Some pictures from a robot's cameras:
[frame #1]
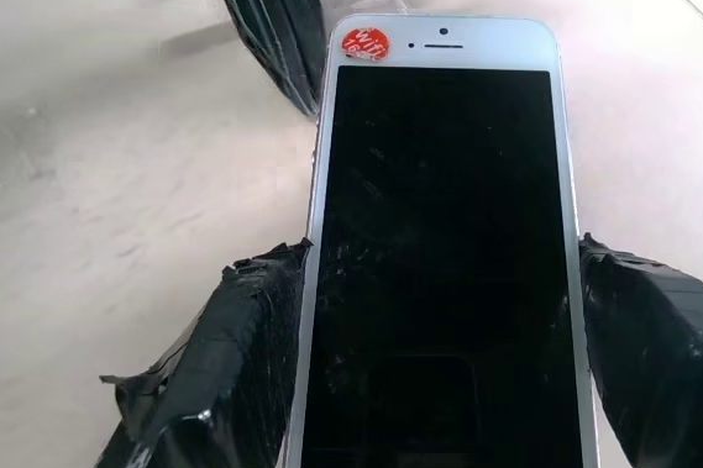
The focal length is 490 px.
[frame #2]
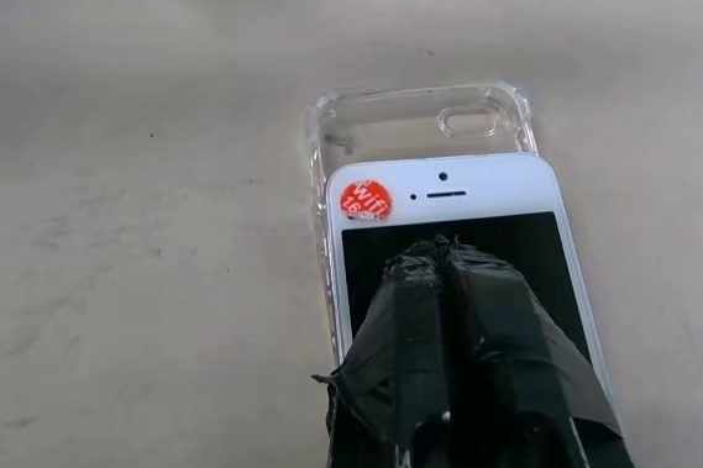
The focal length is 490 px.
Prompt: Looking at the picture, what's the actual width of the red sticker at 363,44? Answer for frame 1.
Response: 1.2 cm

